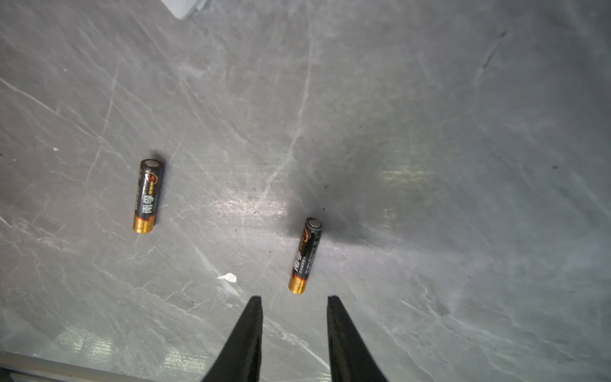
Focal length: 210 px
<question>how far forward must the claw go to be level with the tiny white scrap at (227, 277)
Give it in mm.</question>
<answer>40 mm</answer>
<question>Is the tiny white scrap at (227, 277) positioned to the left or right of the gripper in this frame?</question>
<answer>Left</answer>
